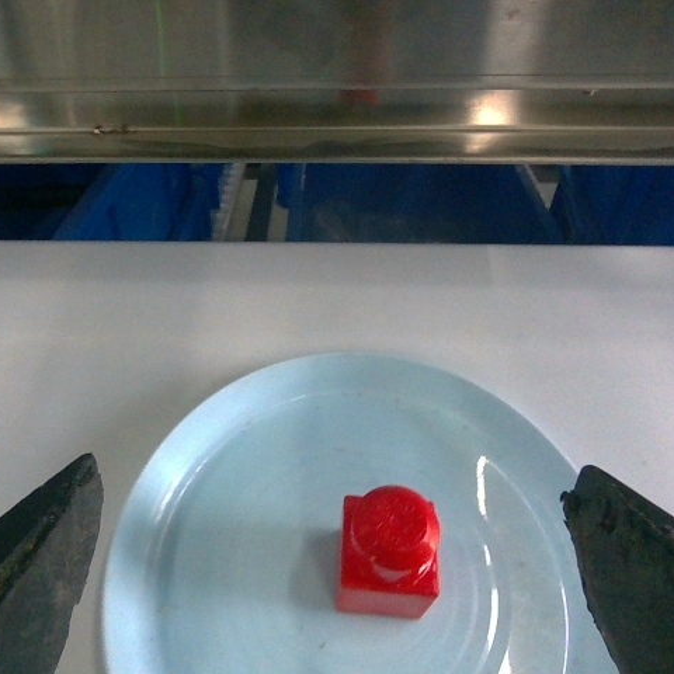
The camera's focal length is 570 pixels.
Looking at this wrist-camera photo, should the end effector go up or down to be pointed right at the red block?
Down, in its own frame.
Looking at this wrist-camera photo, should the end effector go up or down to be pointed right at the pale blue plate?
Down, in its own frame.
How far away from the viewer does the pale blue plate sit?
Maybe 8.7 in.
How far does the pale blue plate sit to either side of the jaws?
1.3 in to the left to line up with the pale blue plate.
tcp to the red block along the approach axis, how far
Roughly 1.9 in ahead of the tips.
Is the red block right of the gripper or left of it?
Easy: right.
